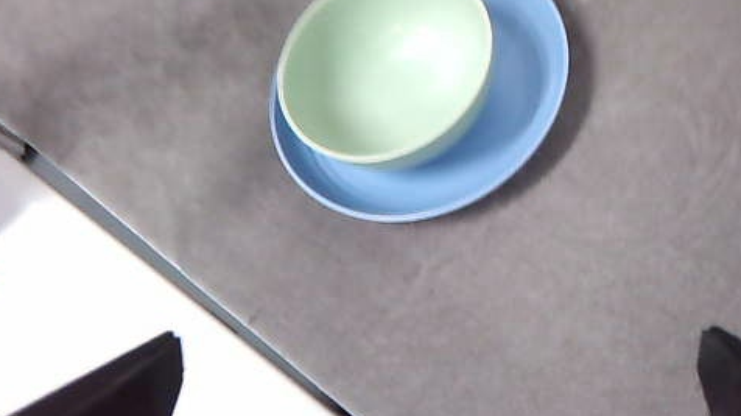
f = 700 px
<question>Which half of the photo would you search to find the part of the blue plate at (519, 111), left or right?</question>
<answer>Right.</answer>
<question>Which half of the frame is the worse place to drop a tool that must not touch the part of the blue plate at (519, 111), right or left?</question>
<answer>Right.</answer>
